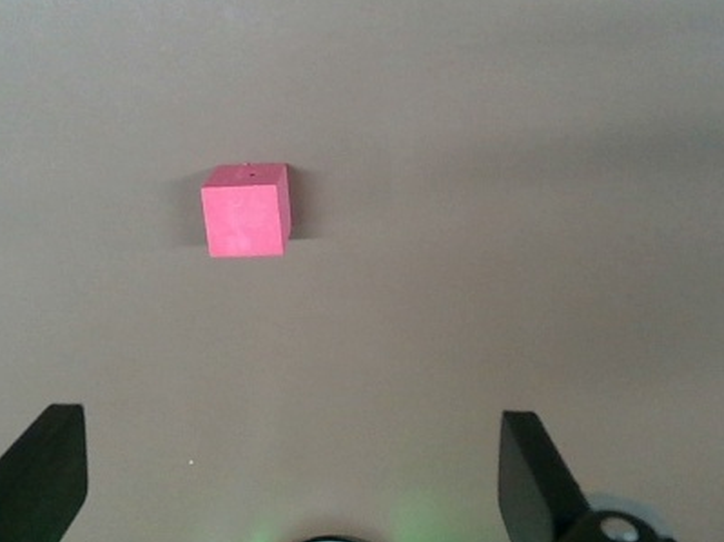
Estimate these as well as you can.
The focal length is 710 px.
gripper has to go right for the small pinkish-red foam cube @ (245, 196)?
No
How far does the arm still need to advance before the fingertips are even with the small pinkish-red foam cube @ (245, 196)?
About 385 mm
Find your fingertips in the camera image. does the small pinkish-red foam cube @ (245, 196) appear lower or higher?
Higher
